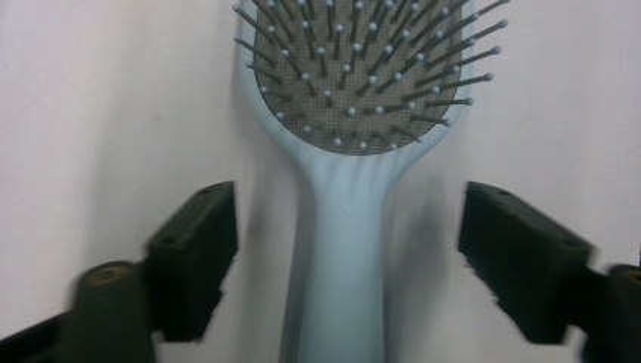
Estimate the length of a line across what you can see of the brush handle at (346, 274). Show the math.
Real size ~ 2.1 cm
Endpoints: (309, 274), (382, 275)
Size in pixels = sqrt((382 - 309)**2 + (275 - 274)**2) = 73 px
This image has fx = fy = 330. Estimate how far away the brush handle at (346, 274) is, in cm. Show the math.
Distance = focal length * real size / size in pixels = 330 * 2.1 / 73 = 9.5 cm
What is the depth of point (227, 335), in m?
0.113
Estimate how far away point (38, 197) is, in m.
0.116
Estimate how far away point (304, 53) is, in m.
0.087
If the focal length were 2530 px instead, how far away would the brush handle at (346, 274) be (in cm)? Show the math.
Distance = focal length * real size / size in pixels = 2530 * 2.1 / 73 = 72.8 cm
